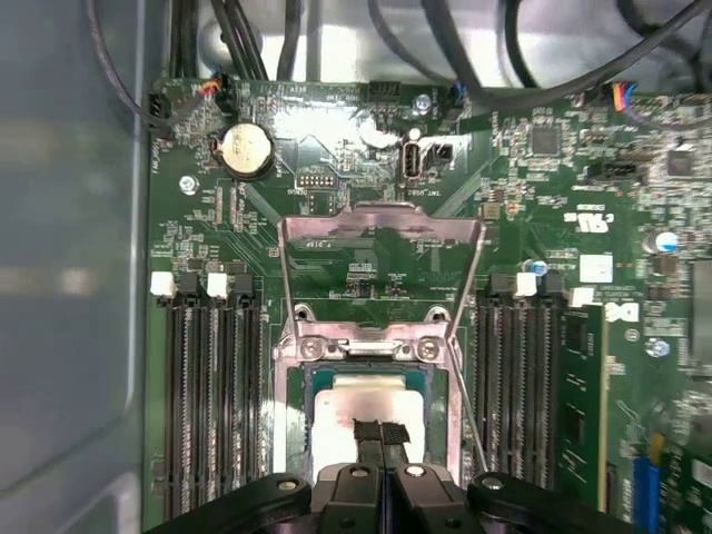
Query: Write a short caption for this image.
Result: Robot gripper over a computer motherboard
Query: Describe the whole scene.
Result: A black gripper reaches in from the bottom of the view toward a processor socket on a green motherboard, and the socket's metal frame is lifted open. Banks of dark memory slots sit on both sides of the socket, and a round coin battery is near the upper left of the board. Black cables run along the top, and a smooth grey surface fills the left side.
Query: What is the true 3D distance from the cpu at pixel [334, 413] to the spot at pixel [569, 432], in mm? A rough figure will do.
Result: 91
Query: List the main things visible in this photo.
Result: Green circuit board, memory slots, processor socket, coin battery, cables, black gripper
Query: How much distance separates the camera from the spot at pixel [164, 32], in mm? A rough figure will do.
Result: 191
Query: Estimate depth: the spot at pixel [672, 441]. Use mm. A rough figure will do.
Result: 167
